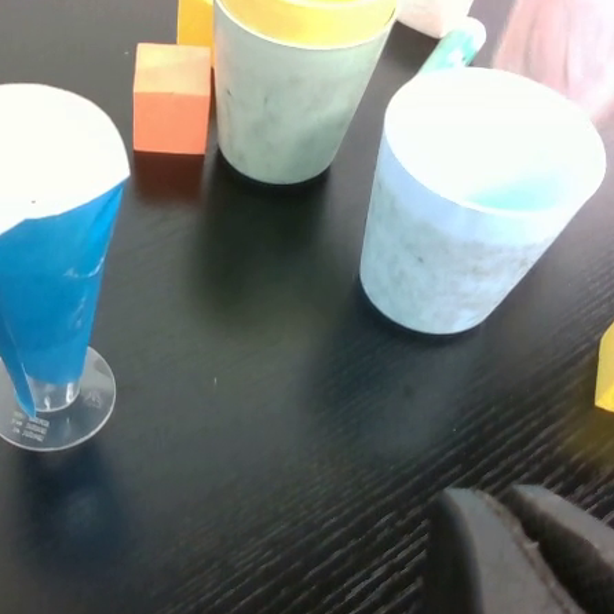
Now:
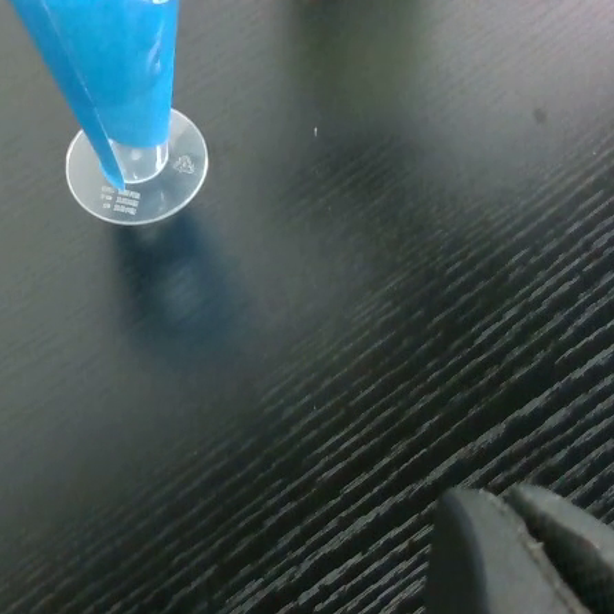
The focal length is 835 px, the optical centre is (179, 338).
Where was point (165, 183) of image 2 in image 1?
[74, 414]
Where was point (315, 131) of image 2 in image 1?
[215, 381]
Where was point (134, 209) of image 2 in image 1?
[41, 436]
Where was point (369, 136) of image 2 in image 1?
[262, 392]
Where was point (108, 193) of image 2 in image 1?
[18, 418]
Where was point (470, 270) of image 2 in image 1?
[343, 526]
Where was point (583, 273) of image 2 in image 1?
hidden
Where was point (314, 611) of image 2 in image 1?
out of view
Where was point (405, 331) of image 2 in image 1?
[283, 580]
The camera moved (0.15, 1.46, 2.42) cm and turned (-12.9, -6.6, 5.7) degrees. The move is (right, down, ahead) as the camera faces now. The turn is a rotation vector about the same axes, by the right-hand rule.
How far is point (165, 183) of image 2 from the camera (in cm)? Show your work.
Same point in image 1: (74, 414)
Lens distortion: small
Without the rotation = (74, 414) rotated by (12.9, 6.6, -5.7) degrees = (169, 231)
Parallax in y = 231 - 183 = 48 px
Pixels from centre = 231 - 338 = -107 px
Depth = (focal length * move down - pixels from centre * move ahead) / parallax = (835 * 1.46 - (-107) * 2.42) / 48 = (1219.1 - (-258.94)) / 48 = 1478.04 / 48 = 30.8 cm
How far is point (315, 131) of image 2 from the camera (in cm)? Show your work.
Same point in image 1: (215, 381)
Lens distortion: small
Without the rotation = (215, 381) rotated by (12.9, 6.6, -5.7) degrees = (308, 182)
Parallax in y = 182 - 131 = 51 px
Pixels from centre = 182 - 338 = -156 px
Depth = (focal length * move down - pixels from centre * move ahead) / parallax = (835 * 1.46 - (-156) * 2.42) / 51 = (1219.1 - (-377.52)) / 51 = 1596.62 / 51 = 31.3 cm
